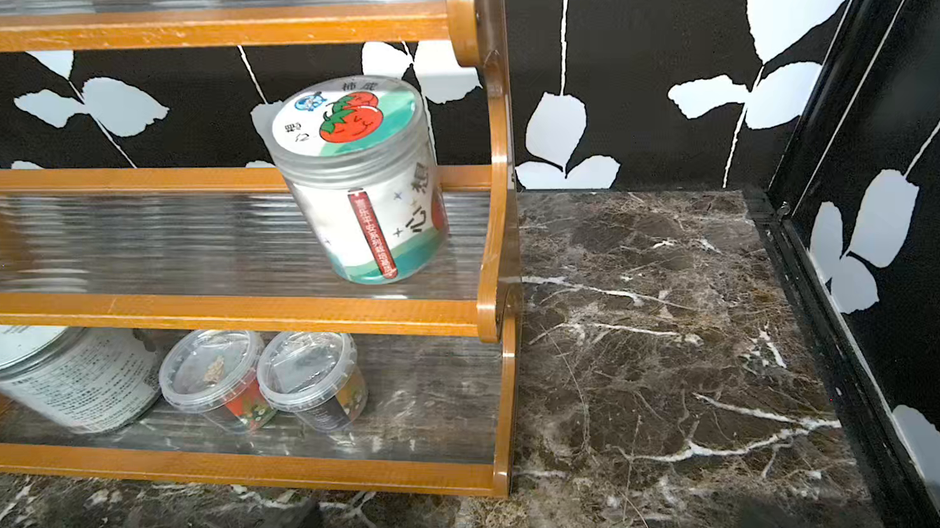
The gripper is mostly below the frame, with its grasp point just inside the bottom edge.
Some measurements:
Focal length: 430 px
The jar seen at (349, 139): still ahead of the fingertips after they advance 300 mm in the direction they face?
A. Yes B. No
B

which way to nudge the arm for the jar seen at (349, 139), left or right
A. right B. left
B

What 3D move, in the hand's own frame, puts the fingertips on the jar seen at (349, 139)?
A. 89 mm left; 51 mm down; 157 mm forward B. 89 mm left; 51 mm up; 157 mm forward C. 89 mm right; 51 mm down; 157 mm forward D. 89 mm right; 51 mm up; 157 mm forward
B

